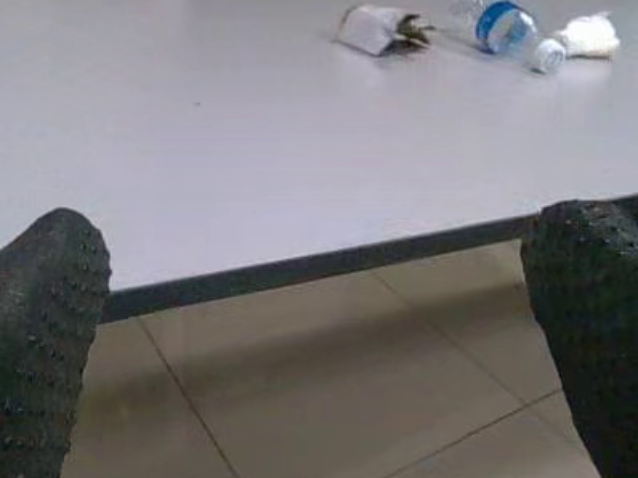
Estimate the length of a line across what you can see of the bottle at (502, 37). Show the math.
Actual size ≈ 4.9 cm
Endpoints: (492, 53), (521, 9)
Size in the image = sqrt((521 - 492)^2 + (53 - 9)^2) = 53 px
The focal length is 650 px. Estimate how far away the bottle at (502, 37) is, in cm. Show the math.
Depth = focal length * actual size / size in the image = 650 * 4.9 / 53 = 60.1 cm
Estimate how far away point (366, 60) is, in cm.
59.6
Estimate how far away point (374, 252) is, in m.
0.331
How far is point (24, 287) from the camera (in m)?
0.074
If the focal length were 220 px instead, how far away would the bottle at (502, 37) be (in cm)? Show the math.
Depth = focal length * actual size / size in the image = 220 * 4.9 / 53 = 20.3 cm
